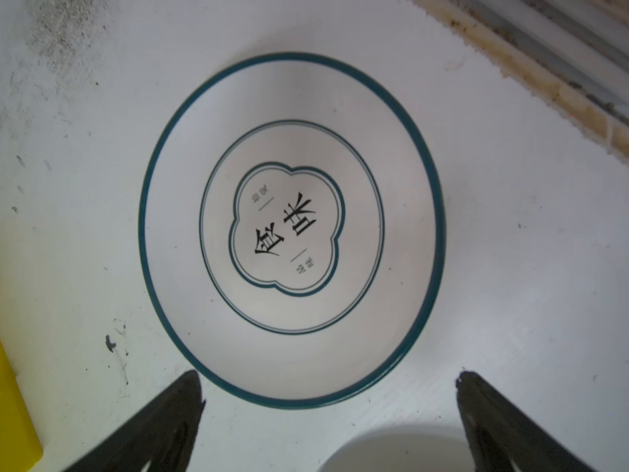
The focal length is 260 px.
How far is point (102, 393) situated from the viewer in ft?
0.70

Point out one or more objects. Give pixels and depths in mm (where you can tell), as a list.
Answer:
- rail (618, 102): 125 mm
- thin teal ring (291, 228)

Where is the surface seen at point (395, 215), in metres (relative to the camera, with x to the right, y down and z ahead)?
(0.045, -0.010, 0.143)

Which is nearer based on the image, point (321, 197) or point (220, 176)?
point (321, 197)

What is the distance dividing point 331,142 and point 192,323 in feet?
0.46

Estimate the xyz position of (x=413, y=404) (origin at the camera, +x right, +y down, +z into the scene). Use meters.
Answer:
(0.055, 0.087, 0.145)

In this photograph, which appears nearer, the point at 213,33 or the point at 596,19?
the point at 596,19

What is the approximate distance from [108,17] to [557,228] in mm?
316

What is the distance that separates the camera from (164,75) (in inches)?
7.38

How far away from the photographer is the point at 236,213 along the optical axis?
173 millimetres

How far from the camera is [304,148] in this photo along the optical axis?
0.16 meters

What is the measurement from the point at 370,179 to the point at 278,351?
0.11 meters

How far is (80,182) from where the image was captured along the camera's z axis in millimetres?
215

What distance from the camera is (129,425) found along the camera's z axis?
0.07 metres

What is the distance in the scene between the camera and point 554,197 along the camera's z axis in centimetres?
12.1

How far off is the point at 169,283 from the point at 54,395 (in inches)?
6.44

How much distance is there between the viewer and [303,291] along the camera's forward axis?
0.16m

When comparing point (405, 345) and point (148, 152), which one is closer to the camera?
point (405, 345)
